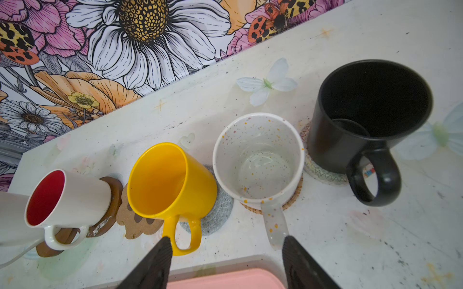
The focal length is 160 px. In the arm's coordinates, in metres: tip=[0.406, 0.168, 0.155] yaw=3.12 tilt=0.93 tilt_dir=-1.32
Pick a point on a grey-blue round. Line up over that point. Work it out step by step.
Grey-blue round: at (220, 210)
Going straight down, the gripper lands at: (261, 236)
Offset right in the image ≈ -0.057 m
Offset up in the image ≈ 0.034 m
Image right, in the arm's axes = (cos(yaw), sin(yaw)) = (cos(3.12), sin(3.12)) = (-1.000, 0.022)
Image up, in the arm's axes = (-sin(yaw), cos(yaw)) = (-0.022, -1.000)
Move = offset right · image right + offset up · image up = -0.057 · (-1.000, 0.022) + 0.034 · (-0.022, -1.000) = (0.056, -0.035) m
Goal = tip + move = (0.406, 0.168) + (0.056, -0.035) = (0.462, 0.133) m
Length of the move = √(0.056² + (-0.035)²) = 0.066 m
Lined up to begin with (within 0.02 m)? 0.066 ≥ 0.02, so no
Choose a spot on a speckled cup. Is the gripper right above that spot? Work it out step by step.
Speckled cup: at (258, 160)
Going straight down, the gripper lands at: (261, 236)
Offset right in the image ≈ 0.007 m
Offset up in the image ≈ 0.098 m
Image right, in the arm's axes = (cos(yaw), sin(yaw)) = (cos(3.12), sin(3.12)) = (-1.000, 0.022)
Image up, in the arm's axes = (-sin(yaw), cos(yaw)) = (-0.022, -1.000)
Move = offset right · image right + offset up · image up = 0.007 · (-1.000, 0.022) + 0.098 · (-0.022, -1.000) = (-0.009, -0.098) m
Goal = tip + move = (0.406, 0.168) + (-0.009, -0.098) = (0.397, 0.070) m
Length of the move = √((-0.009)² + (-0.098)²) = 0.098 m
Lined up (within 0.02 m)? 0.098 ≥ 0.02, so no
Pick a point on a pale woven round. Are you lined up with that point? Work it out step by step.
Pale woven round: at (323, 172)
Going straight down, the gripper lands at: (261, 236)
Offset right in the image ≈ 0.092 m
Offset up in the image ≈ 0.074 m
Image right, in the arm's axes = (cos(yaw), sin(yaw)) = (cos(3.12), sin(3.12)) = (-1.000, 0.022)
Image up, in the arm's axes = (-sin(yaw), cos(yaw)) = (-0.022, -1.000)
Move = offset right · image right + offset up · image up = 0.092 · (-1.000, 0.022) + 0.074 · (-0.022, -1.000) = (-0.094, -0.072) m
Goal = tip + move = (0.406, 0.168) + (-0.094, -0.072) = (0.312, 0.096) m
Length of the move = √((-0.094)² + (-0.072)²) = 0.118 m
Lined up (within 0.02 m)? 0.118 ≥ 0.02, so no
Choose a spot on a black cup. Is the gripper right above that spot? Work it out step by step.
Black cup: at (370, 112)
Going straight down, the gripper lands at: (261, 236)
Offset right in the image ≈ 0.147 m
Offset up in the image ≈ 0.127 m
Image right, in the arm's axes = (cos(yaw), sin(yaw)) = (cos(3.12), sin(3.12)) = (-1.000, 0.022)
Image up, in the arm's axes = (-sin(yaw), cos(yaw)) = (-0.022, -1.000)
Move = offset right · image right + offset up · image up = 0.147 · (-1.000, 0.022) + 0.127 · (-0.022, -1.000) = (-0.150, -0.124) m
Goal = tip + move = (0.406, 0.168) + (-0.150, -0.124) = (0.256, 0.044) m
Length of the move = √((-0.150)² + (-0.124)²) = 0.195 m
Lined up (within 0.02 m)? 0.195 ≥ 0.02, so no
